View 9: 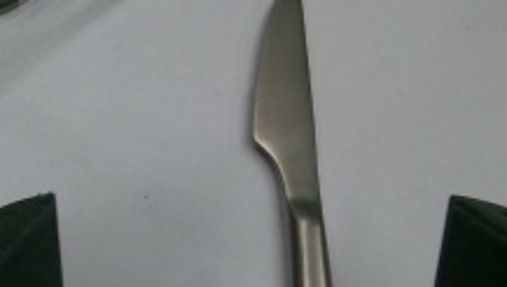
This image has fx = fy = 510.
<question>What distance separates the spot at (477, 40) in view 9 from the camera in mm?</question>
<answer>230mm</answer>
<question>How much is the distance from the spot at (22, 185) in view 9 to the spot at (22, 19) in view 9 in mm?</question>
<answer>82mm</answer>
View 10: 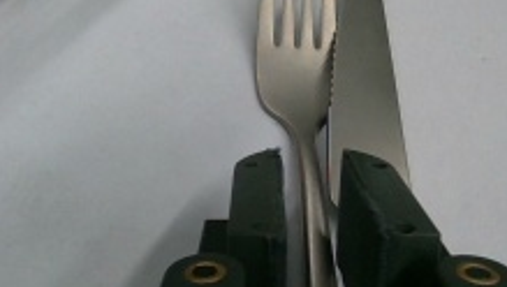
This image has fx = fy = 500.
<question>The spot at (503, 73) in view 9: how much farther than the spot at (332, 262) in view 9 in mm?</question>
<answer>72mm</answer>
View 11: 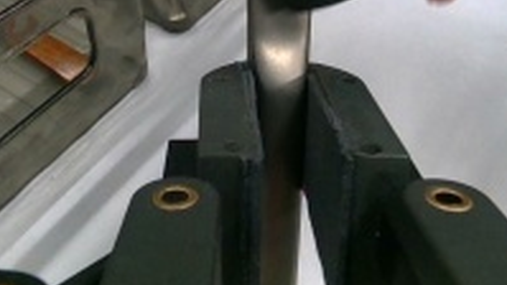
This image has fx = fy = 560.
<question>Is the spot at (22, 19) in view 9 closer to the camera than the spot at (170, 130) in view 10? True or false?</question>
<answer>false</answer>
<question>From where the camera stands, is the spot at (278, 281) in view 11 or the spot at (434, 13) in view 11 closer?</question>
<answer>the spot at (278, 281) in view 11</answer>
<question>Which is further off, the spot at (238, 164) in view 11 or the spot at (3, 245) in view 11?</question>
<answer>the spot at (3, 245) in view 11</answer>
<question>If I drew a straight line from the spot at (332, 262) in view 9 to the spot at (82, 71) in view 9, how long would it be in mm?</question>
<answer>110mm</answer>
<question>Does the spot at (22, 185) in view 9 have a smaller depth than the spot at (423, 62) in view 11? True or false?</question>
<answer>true</answer>
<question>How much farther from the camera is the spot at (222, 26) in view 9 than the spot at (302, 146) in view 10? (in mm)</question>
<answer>95mm</answer>
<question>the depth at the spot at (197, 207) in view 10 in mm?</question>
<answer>120mm</answer>
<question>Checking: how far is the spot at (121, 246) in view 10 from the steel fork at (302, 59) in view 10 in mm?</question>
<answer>68mm</answer>
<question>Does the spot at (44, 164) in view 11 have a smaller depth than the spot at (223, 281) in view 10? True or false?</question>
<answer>false</answer>
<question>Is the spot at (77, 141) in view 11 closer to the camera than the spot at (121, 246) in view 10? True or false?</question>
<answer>false</answer>
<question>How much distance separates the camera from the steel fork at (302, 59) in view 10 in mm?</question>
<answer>139mm</answer>
